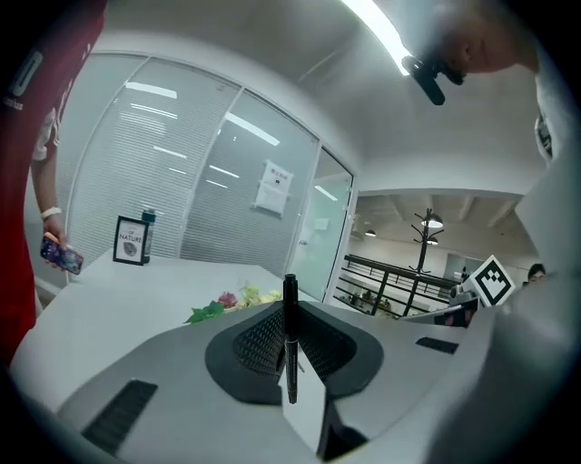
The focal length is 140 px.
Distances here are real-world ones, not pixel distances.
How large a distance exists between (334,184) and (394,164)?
3.471 ft

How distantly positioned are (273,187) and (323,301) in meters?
1.88

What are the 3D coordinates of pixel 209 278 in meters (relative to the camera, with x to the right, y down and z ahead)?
(-0.406, 0.228, 0.605)

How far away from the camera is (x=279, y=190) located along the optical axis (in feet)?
4.50

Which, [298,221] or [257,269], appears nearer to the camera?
[257,269]

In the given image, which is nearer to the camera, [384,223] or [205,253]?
[205,253]

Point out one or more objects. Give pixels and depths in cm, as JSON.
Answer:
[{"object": "black marker", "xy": [290, 349], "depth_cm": 9.9}]

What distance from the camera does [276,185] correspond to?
134.4cm

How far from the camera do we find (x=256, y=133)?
45.05 inches

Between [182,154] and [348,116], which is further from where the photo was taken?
[348,116]

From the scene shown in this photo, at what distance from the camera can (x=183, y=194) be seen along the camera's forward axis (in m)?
0.89

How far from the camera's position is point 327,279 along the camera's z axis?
6.854ft

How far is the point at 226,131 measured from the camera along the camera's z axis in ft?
3.24

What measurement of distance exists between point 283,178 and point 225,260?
3.273 feet

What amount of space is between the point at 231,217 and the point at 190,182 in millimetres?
452

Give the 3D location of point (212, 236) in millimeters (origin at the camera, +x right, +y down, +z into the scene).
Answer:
(-659, 27, 1065)

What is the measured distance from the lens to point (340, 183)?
2.13 meters

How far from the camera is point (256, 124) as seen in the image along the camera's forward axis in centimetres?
112.6
